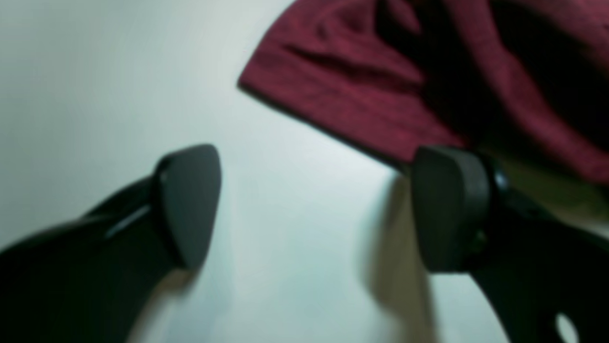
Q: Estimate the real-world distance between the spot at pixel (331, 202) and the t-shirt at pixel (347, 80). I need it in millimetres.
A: 54 mm
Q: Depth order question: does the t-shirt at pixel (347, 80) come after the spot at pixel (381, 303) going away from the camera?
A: Yes
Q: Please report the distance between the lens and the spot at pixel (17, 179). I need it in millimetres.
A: 125 mm
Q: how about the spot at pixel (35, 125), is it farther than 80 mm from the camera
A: Yes
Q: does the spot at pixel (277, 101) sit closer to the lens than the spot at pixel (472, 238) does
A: No
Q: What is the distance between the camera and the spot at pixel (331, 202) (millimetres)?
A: 122 mm
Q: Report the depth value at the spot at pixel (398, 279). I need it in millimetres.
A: 113 mm
